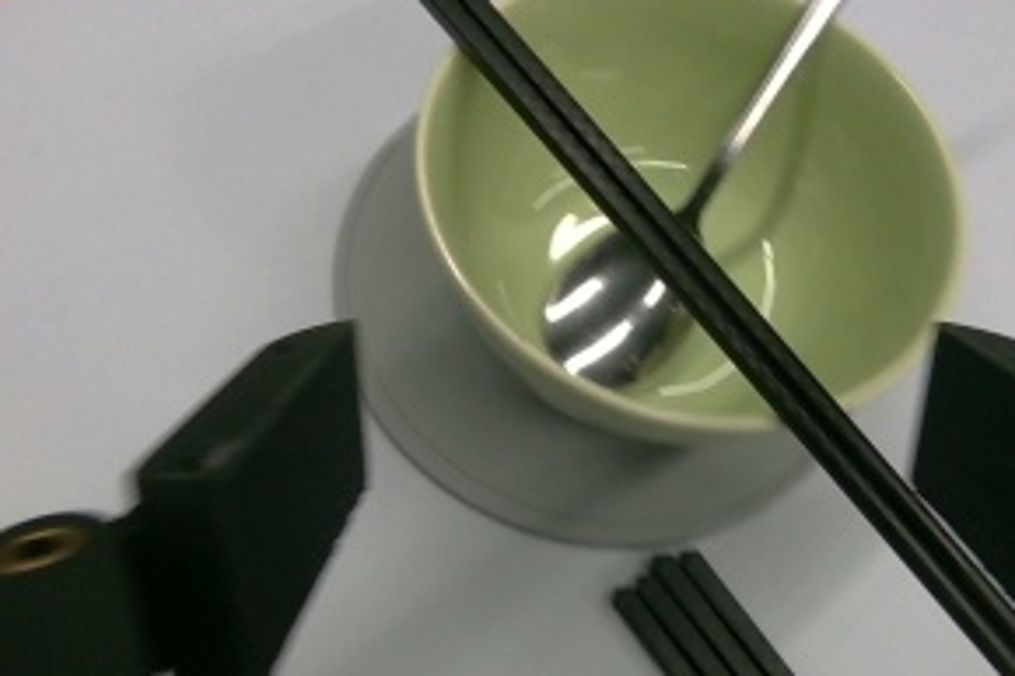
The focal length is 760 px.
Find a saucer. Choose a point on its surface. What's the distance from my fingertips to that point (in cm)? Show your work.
Where the fingertips would meet: at (638, 366), depth ≈ 11.4 cm
Saucer: at (593, 488), depth ≈ 19.7 cm
Ahead = object depth − fingertip depth = 19.7 − 11.4 = 8.3 cm
Right of the fingertips ≈ -0.5 cm
Down from the fingertips ≈ 3.7 cm
Straight-line distance = √(ahead² + right² + down²) = √(8.3² + (-0.5)² + 3.7²) = 9.1 cm
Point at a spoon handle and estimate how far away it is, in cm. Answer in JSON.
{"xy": [789, 61], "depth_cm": 19.1}
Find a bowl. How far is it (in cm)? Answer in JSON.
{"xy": [659, 36], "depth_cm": 20.5}
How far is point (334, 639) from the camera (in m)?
0.179
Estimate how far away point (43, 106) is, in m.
0.234
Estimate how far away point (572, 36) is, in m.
0.197
